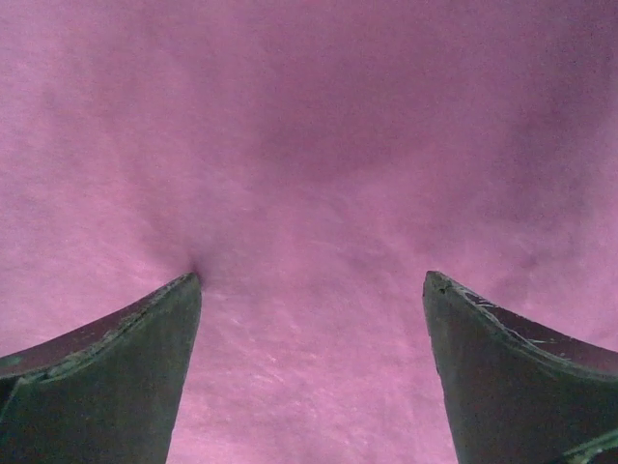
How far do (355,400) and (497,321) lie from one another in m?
0.105

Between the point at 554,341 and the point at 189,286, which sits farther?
the point at 189,286

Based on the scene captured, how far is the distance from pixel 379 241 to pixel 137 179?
3.40 inches

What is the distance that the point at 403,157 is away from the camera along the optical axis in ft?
0.464

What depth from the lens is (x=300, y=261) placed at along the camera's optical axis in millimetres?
153

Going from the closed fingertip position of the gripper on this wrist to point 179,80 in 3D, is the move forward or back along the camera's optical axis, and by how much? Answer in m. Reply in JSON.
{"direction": "back", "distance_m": 0.026}

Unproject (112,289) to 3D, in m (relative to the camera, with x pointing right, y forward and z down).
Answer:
(-0.070, 0.149, 0.021)

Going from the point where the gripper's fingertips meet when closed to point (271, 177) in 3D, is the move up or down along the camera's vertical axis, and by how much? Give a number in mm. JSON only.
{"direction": "up", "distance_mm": 37}

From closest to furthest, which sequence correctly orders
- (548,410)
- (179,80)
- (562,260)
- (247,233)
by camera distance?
1. (548,410)
2. (179,80)
3. (247,233)
4. (562,260)

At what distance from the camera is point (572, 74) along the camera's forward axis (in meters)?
0.137

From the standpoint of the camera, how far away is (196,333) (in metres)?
0.146

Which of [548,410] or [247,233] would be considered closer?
[548,410]

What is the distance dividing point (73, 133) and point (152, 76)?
0.030 m

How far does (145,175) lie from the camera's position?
0.134 metres

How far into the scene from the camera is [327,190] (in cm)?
14.3

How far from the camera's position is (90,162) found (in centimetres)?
13.1

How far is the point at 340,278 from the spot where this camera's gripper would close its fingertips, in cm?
1.4

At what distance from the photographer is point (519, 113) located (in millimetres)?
140

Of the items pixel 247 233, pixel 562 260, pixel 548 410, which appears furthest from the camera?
pixel 562 260

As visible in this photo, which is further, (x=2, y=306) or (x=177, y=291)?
(x=2, y=306)

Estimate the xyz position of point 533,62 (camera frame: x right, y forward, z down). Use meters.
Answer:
(0.074, 0.134, -0.056)

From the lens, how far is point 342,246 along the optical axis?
0.500ft

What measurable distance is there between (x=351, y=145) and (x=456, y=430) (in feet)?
0.300

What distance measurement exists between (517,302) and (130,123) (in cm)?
16.1

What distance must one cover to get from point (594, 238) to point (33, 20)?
206 millimetres

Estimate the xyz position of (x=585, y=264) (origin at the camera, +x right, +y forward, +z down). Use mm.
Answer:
(115, 169, 13)

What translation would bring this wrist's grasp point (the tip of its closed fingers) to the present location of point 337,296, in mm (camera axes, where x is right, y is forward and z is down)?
(11, 11, 7)
